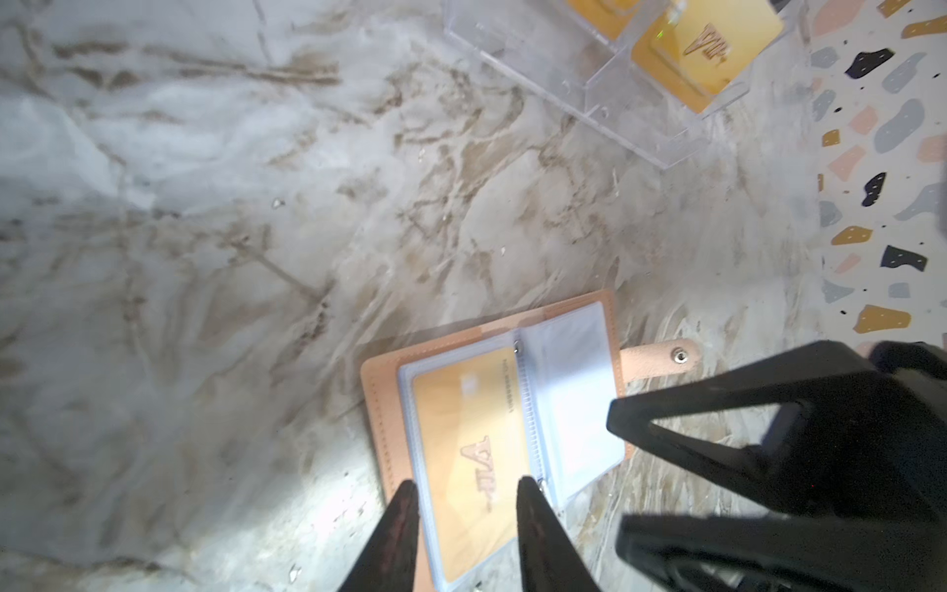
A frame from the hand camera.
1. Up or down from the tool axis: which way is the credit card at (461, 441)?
It's down in the gripper's frame.
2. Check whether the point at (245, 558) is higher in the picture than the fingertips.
No.
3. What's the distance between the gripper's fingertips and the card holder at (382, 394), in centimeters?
I estimate 5.4 centimeters.
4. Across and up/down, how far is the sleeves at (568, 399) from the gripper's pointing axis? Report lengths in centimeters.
Go 5.6 centimeters to the right and 3.8 centimeters down.
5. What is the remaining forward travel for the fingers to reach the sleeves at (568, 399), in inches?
I'd say 3.2 inches.
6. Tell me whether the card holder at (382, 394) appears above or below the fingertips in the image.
In the image, the card holder at (382, 394) is above the fingertips.
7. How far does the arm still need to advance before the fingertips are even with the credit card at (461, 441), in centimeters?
4.6 centimeters along the approach axis.
